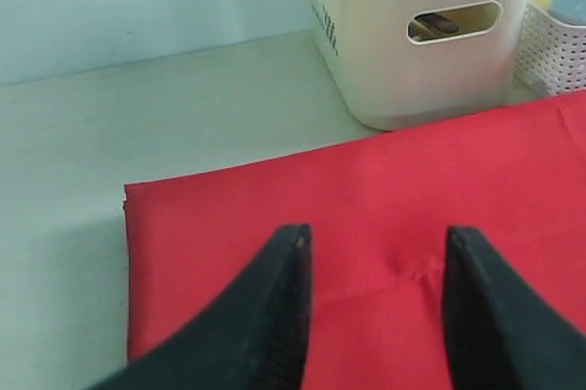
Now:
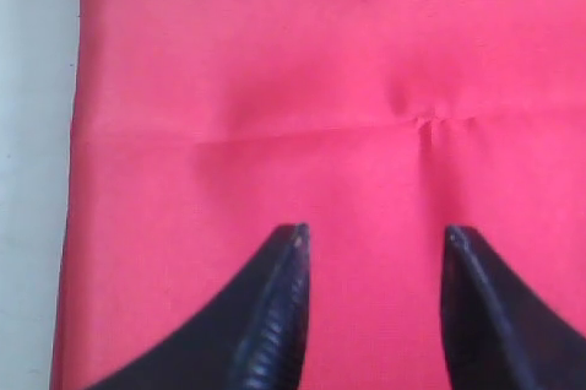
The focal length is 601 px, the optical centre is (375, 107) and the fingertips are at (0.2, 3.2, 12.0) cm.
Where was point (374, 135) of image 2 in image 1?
[382, 295]
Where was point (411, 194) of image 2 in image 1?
[420, 332]
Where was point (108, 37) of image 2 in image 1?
[151, 272]
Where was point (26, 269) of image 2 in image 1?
out of view
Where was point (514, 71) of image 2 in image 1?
[484, 223]
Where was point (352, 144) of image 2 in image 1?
[364, 306]
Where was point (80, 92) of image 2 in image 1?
[132, 315]
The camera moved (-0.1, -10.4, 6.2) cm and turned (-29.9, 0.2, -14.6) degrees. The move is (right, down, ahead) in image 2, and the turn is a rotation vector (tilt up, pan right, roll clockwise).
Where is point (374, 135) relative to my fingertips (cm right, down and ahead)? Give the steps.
Same point in image 1: (382, 295)
Lens distortion: small
Corrected for the turn = (382, 295) rotated by (29.9, -0.2, 14.6) degrees = (373, -28)
Parallax in y = -28 - 135 = -163 px
Pixels from centre = -28 - 107 = -135 px
Depth = (focal length * move down - pixels from centre * move ahead) / parallax = (601 * (-10.4) - (-135) * 6.2) / (-163) = (-6250.4 - (-837)) / (-163) = -5413.4 / (-163) = 33.2 cm
Right of the camera = (x - centre x) * depth / focal length = (374 - 375) * 33.2 / 601 = -0.1 cm
Down from the camera = (y - centre y) * depth / focal length = (135 - 107) * 33.2 / 601 = 1.5 cm
Offset = (right, down, depth) - fingertips = (-0.1, 1.5, 33.2) - (0.2, 3.2, 12.0) = (-0.3, -1.7, 21.2) cm
Is that point where the fingertips would close? no
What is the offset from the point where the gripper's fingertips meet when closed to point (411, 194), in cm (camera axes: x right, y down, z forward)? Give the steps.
Same point in image 1: (420, 332)
Lens distortion: small
Corrected for the turn = (420, 332) rotated by (29.9, -0.2, 14.6) degrees = (400, 15)
Parallax in y = 15 - 194 = -179 px
Pixels from centre = 15 - 107 = -92 px
Depth = (focal length * move down - pixels from centre * move ahead) / parallax = (601 * (-10.4) - (-92) * 6.2) / (-179) = (-6250.4 - (-570.4)) / (-179) = -5680 / (-179) = 31.7 cm
Right of the camera = (x - centre x) * depth / focal length = (411 - 375) * 31.7 / 601 = 1.9 cm
Down from the camera = (y - centre y) * depth / focal length = (194 - 107) * 31.7 / 601 = 4.6 cm
Offset = (right, down, depth) - fingertips = (1.9, 4.6, 31.7) - (0.2, 3.2, 12.0) = (1.7, 1.4, 19.7) cm
Is that point where the fingertips would close? no
